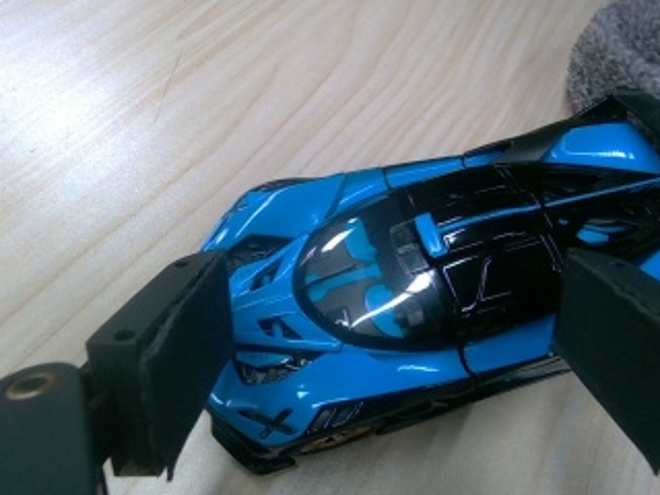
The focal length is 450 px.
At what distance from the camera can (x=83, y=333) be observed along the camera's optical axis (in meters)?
0.128

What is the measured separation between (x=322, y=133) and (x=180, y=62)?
0.236ft

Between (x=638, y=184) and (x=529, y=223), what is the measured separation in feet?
0.118

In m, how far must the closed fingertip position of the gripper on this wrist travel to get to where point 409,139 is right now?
0.073

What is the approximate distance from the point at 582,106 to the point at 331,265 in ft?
0.381

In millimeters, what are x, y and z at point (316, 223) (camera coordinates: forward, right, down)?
(118, -3, -6)

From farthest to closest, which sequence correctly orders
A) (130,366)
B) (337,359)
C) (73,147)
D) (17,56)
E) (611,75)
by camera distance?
1. (17,56)
2. (73,147)
3. (611,75)
4. (337,359)
5. (130,366)

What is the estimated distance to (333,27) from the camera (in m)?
0.201

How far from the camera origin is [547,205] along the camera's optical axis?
10.6cm

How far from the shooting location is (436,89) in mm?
180

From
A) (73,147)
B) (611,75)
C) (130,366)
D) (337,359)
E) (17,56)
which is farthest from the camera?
(17,56)

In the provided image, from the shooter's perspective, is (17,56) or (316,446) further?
(17,56)

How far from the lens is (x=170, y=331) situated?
0.071m

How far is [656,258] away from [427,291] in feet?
0.193

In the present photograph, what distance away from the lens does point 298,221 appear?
4.64 inches

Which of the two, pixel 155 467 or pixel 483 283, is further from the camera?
pixel 483 283

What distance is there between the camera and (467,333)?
99 millimetres

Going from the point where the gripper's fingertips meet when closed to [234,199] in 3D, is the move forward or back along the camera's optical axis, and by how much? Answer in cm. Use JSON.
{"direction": "forward", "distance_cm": 3.9}

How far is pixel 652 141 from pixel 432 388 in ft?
0.319

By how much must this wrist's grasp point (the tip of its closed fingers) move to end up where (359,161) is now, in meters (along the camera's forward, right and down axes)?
(0.047, -0.004, -0.038)

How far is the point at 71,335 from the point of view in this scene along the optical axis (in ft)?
0.418

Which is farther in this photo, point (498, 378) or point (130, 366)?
point (498, 378)

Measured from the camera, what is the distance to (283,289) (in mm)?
109

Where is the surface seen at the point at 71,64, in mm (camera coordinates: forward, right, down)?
(188, -106, -75)

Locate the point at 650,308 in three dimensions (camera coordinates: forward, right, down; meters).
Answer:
(0.063, 0.047, 0.009)

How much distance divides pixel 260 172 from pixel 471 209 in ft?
0.261

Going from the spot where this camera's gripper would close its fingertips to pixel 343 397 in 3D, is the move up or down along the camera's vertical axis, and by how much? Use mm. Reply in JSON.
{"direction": "down", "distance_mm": 24}
